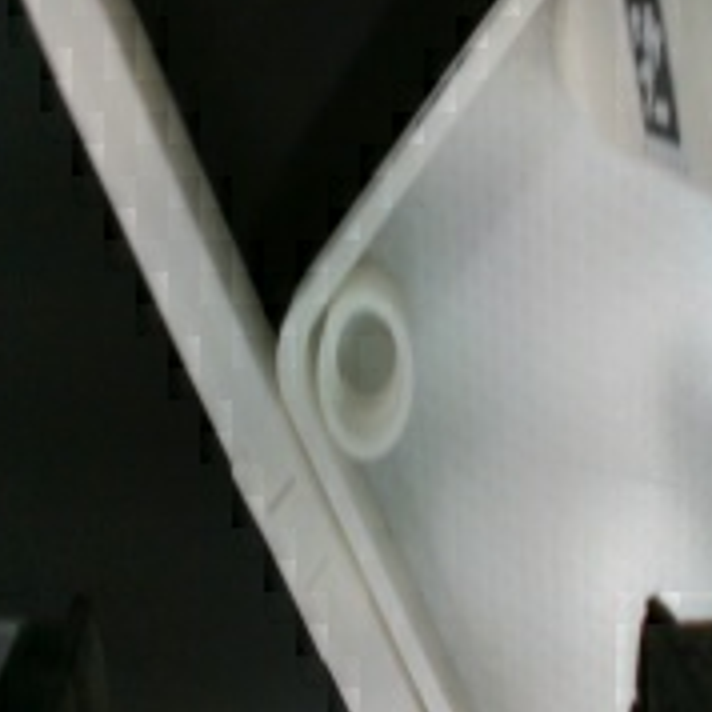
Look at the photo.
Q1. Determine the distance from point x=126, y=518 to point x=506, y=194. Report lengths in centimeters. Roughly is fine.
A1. 17 cm.

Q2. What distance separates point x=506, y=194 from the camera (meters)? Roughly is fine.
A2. 0.23 m.

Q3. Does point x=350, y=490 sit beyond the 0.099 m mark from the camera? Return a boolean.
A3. True

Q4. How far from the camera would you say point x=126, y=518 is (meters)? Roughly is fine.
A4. 0.26 m.

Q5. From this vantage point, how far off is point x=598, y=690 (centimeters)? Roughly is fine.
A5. 26 cm.

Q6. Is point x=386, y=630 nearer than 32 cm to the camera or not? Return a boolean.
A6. True

